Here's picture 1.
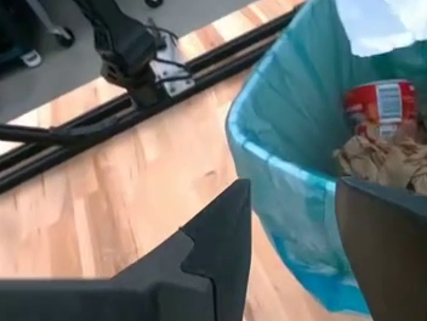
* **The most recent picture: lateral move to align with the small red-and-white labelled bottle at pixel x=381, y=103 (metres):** 0.10 to the right
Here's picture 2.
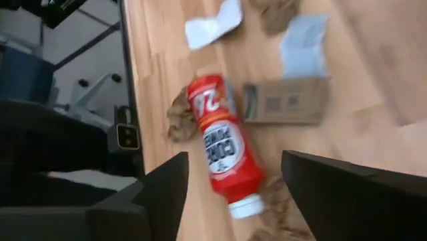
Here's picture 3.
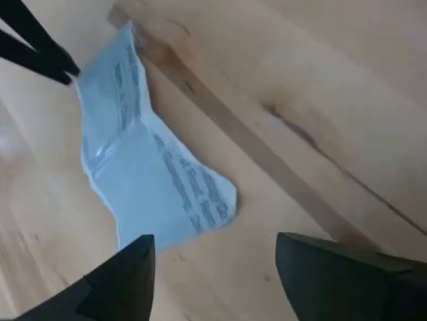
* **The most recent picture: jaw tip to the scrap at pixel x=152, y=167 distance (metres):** 0.06
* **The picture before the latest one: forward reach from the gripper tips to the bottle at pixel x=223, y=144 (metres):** 0.13
